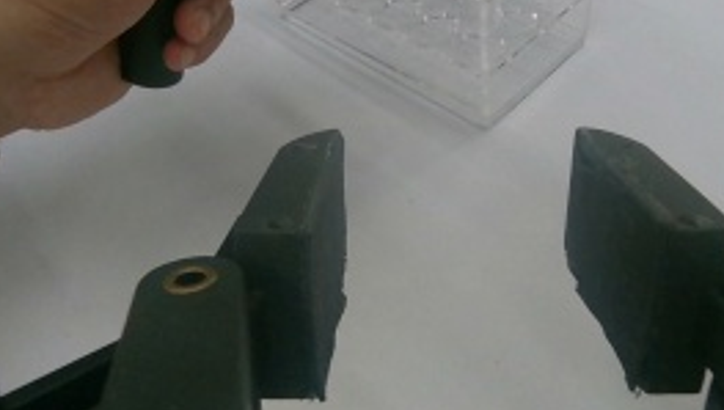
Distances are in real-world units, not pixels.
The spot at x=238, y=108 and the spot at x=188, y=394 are 10 inches apart.
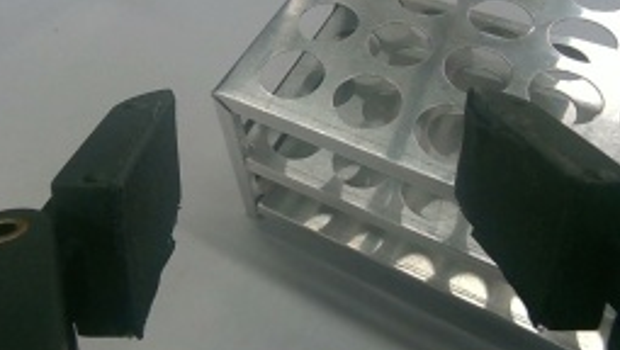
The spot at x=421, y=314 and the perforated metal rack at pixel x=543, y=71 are 4 inches apart.
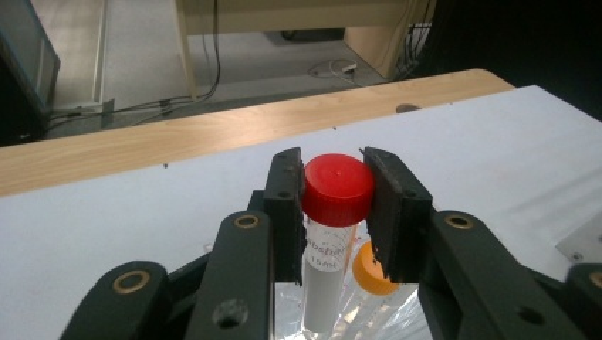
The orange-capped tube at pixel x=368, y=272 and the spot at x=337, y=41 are 95 inches apart.
